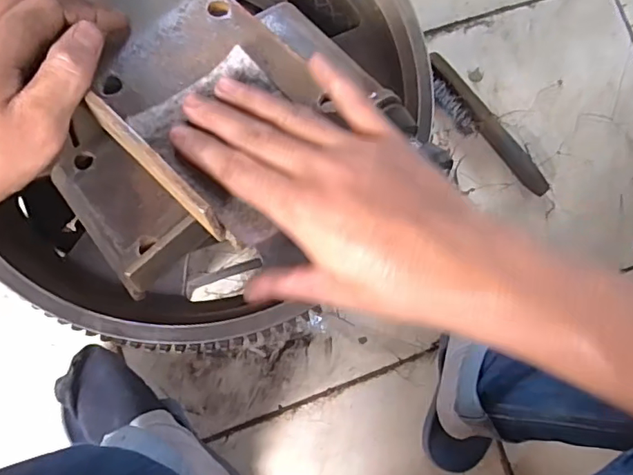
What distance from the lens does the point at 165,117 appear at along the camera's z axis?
0.905 ft

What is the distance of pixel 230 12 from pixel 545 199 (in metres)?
0.52

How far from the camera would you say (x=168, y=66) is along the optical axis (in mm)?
293

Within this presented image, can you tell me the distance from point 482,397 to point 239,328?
0.30 m

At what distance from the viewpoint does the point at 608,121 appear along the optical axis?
0.69 metres

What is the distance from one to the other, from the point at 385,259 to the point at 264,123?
92 mm

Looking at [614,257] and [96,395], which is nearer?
[96,395]

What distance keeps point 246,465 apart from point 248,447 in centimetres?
2.2

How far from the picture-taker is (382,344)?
65.2 cm

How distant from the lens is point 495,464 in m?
0.64

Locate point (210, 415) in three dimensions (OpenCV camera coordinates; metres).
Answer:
(-0.127, 0.217, 0.630)

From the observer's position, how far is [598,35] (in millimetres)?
706

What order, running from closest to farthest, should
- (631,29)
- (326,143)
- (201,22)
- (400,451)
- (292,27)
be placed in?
(326,143), (201,22), (292,27), (400,451), (631,29)

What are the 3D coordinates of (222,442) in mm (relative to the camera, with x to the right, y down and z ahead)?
(-113, 251, 632)

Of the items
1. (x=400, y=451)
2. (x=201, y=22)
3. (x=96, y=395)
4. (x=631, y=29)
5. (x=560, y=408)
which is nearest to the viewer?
(x=201, y=22)

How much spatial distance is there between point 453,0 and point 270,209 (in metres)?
0.60

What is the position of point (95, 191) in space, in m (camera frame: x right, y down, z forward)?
(-0.131, -0.027, 0.317)

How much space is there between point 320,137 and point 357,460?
1.669ft

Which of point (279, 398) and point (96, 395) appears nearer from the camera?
point (96, 395)

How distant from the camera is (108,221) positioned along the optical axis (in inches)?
12.28

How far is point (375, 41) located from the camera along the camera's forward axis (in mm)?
359

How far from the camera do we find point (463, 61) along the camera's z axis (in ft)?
2.28
